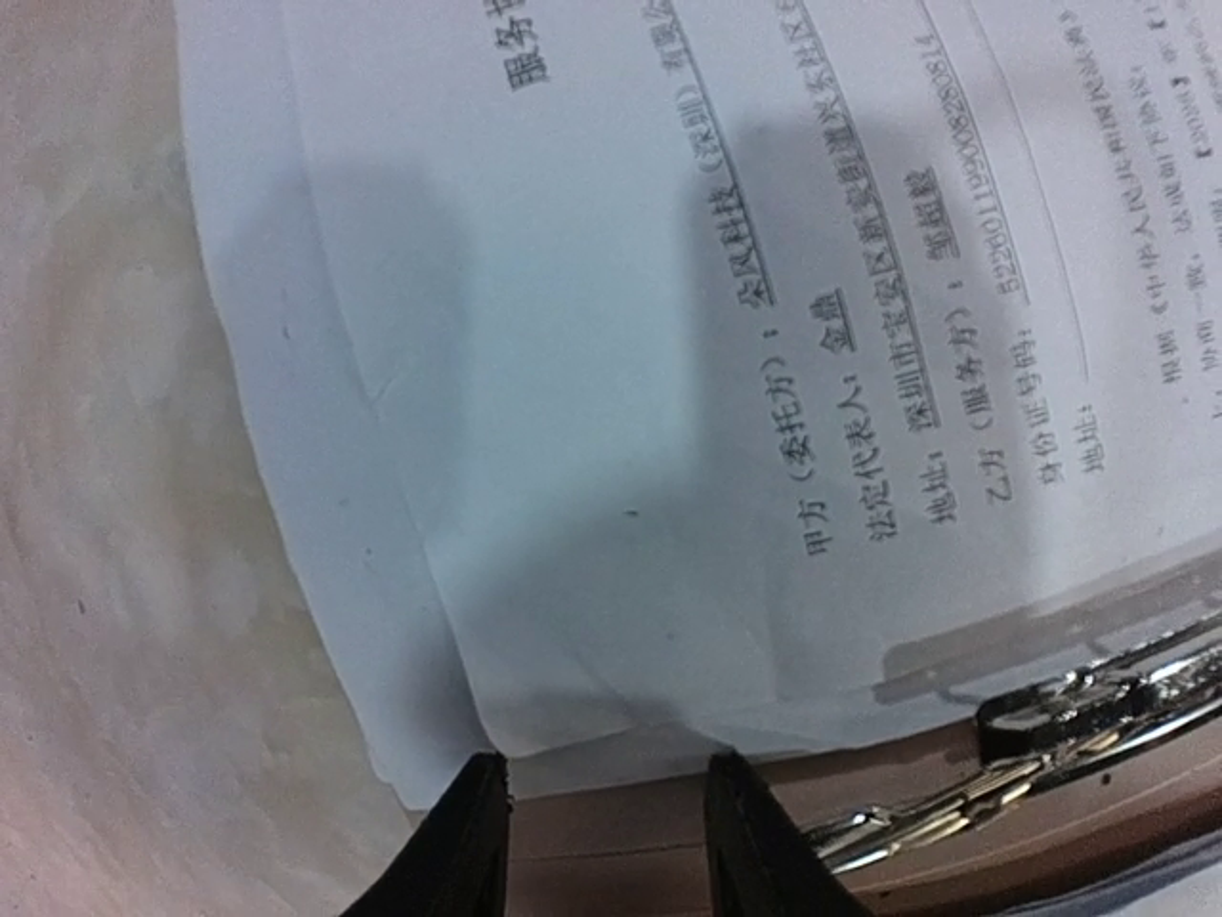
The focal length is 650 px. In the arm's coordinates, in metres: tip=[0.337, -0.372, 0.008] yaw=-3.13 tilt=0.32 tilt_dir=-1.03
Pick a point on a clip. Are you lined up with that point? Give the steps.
Clip: at (1070, 734)
Where the gripper would land: (613, 764)
Error right in the image ~ 0.077 m
Error up in the image ~ 0.006 m
Image right, in the arm's axes = (cos(yaw), sin(yaw)) = (cos(-3.13), sin(-3.13)) = (-1.000, -0.012)
Image up, in the arm's axes = (-sin(yaw), cos(yaw)) = (0.012, -1.000)
Move = error right * image right + error up * image up = 0.077 * (-1.000, -0.012) + 0.006 * (0.012, -1.000) = (-0.077, -0.007) m
Goal = tip + move = (0.337, -0.372) + (-0.077, -0.007) = (0.260, -0.379) m
Distance to move = sqrt((-0.077)**2 + (-0.007)**2) = 0.077 m
Lined up (within 0.02 m)? 0.077 >= 0.02, so no
